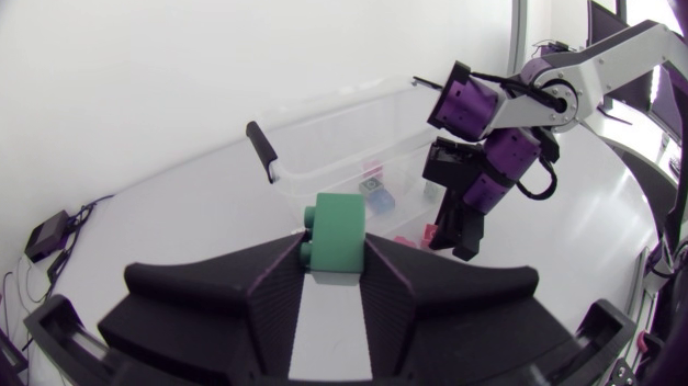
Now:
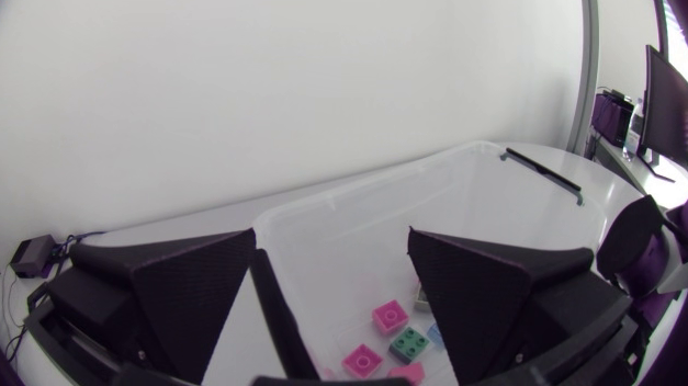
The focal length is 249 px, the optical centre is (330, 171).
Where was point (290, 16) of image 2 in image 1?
[253, 6]
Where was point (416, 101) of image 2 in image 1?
[355, 58]
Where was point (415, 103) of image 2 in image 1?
[354, 59]
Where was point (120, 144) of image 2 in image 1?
[129, 114]
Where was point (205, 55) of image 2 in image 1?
[194, 39]
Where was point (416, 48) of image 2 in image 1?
[351, 18]
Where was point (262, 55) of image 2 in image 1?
[235, 35]
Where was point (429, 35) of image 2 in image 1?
[361, 7]
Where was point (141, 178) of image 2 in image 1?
[146, 139]
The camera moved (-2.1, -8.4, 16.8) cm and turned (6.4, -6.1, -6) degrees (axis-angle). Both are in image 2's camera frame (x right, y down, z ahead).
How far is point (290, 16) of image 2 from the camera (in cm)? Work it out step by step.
Same point in image 1: (253, 6)
Lens distortion: too large to triangulate
Estimated depth ≈ 37.6 cm
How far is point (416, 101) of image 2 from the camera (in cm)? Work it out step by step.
Same point in image 1: (355, 58)
Lens distortion: too large to triangulate
Estimated depth ≈ 53.7 cm
